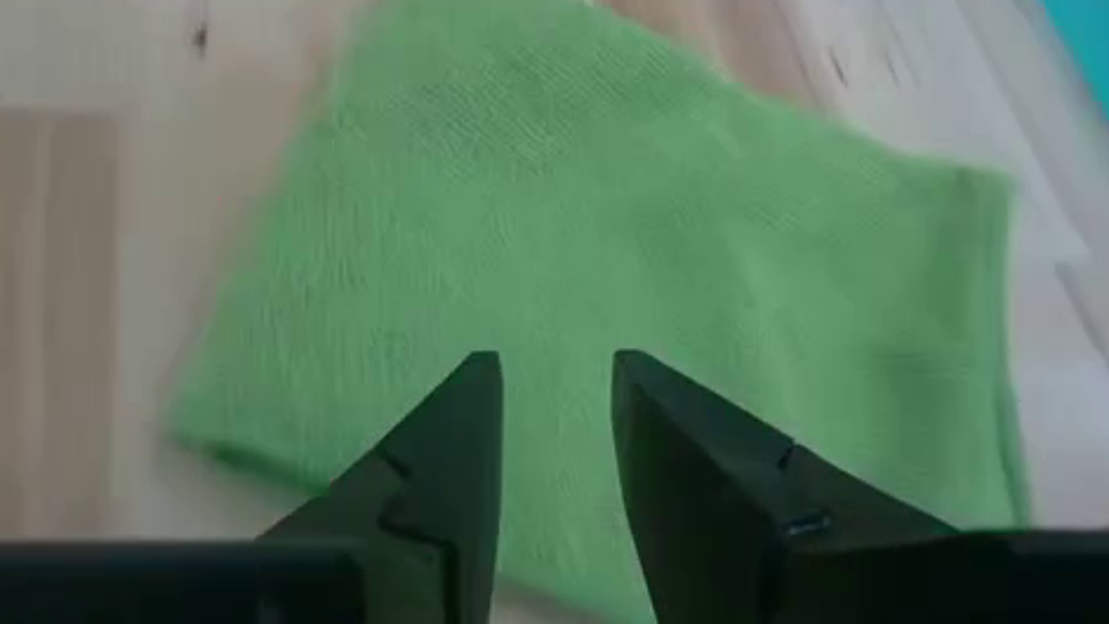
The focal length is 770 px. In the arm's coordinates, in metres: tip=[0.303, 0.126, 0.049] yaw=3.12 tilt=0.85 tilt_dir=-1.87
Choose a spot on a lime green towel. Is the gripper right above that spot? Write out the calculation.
Lime green towel: at (556, 206)
Spot straight below the gripper: (439, 456)
Offset right in the image: about 0.030 m
Offset up in the image: about 0.068 m
Image right, in the arm's axes = (cos(yaw), sin(yaw)) = (cos(3.12), sin(3.12)) = (-1.000, 0.022)
Image up, in the arm's axes = (-sin(yaw), cos(yaw)) = (-0.022, -1.000)
Move = offset right * image right + offset up * image up = 0.030 * (-1.000, 0.022) + 0.068 * (-0.022, -1.000) = (-0.031, -0.067) m
Target = tip + move = (0.303, 0.126) + (-0.031, -0.067) = (0.272, 0.059) m
Distance to move = sqrt((-0.031)^2 + (-0.067)^2) = 0.074 m
Lined up (within 0.02 m)? 0.074 >= 0.02, so no
